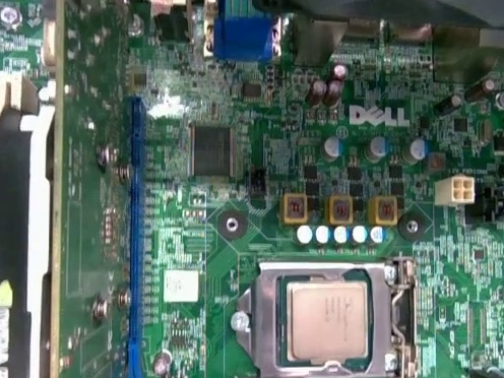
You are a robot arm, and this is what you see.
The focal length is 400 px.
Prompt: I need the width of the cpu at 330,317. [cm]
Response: around 3.1 cm

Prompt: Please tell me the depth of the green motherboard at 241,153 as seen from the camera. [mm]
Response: around 161 mm

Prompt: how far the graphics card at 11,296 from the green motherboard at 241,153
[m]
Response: around 0.101 m

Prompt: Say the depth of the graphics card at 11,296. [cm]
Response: around 8.3 cm

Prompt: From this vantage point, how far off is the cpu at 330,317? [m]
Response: around 0.156 m

